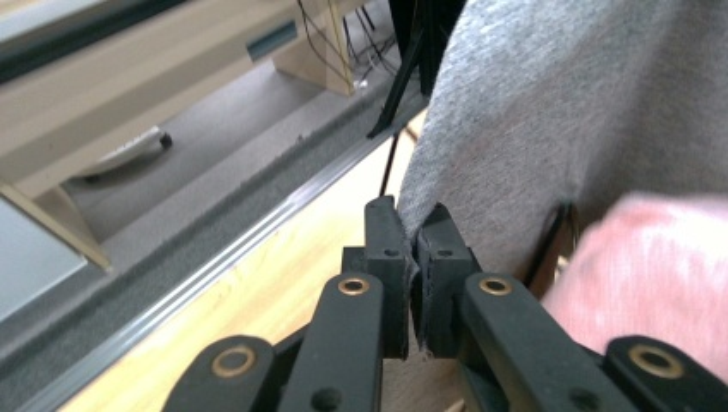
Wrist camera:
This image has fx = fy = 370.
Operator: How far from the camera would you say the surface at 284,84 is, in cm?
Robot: 181 cm or so.
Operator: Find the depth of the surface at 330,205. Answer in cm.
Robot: 42 cm or so.
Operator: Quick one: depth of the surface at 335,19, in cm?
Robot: Roughly 144 cm from the viewpoint.
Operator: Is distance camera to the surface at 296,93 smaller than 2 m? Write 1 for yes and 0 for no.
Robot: 1
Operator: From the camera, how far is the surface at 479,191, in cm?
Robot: Its depth is about 10 cm.
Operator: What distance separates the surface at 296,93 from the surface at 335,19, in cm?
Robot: They're about 41 cm apart.
